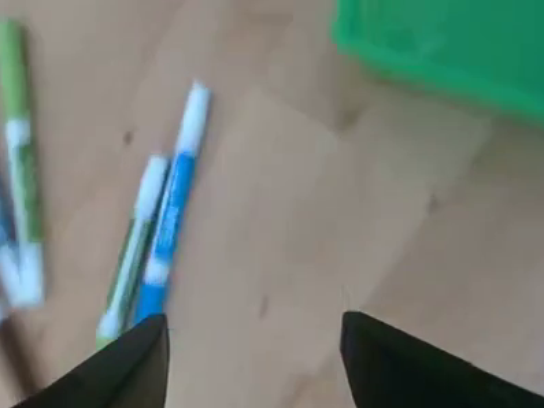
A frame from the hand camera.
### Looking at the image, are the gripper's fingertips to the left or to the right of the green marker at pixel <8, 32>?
Right.

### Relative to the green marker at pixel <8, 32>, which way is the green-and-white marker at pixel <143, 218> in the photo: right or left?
Right.

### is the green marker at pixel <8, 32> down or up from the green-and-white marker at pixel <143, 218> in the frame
Up.

